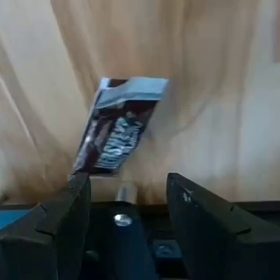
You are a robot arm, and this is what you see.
**Question:** From where the fingers are now, what move reaches the dark brown candy bar at 118,127? Give all three directions. I need it in inches. Roughly is fine. Count right and down and forward as positive.
**Answer:** (0, -1, 1)

